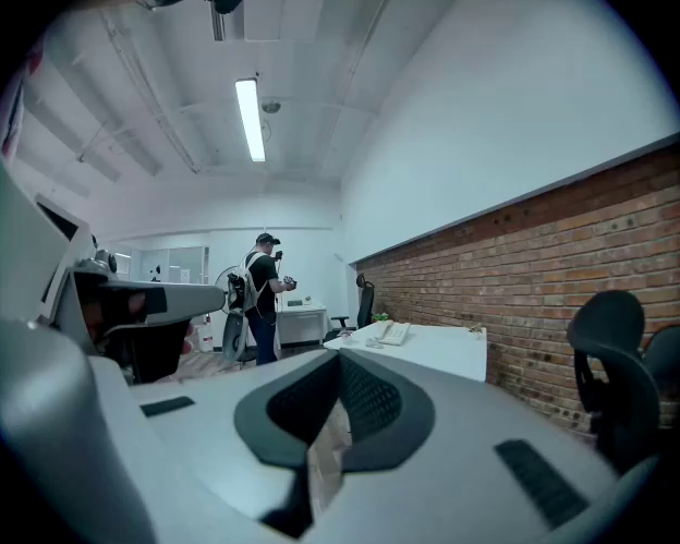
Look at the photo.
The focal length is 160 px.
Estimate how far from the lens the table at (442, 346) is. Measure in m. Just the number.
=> 0.68
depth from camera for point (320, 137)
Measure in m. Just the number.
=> 2.00
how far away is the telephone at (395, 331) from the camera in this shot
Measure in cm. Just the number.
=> 88
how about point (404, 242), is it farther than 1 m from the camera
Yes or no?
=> yes
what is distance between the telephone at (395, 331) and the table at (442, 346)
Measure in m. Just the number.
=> 0.27
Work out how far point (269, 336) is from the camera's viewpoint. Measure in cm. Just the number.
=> 139
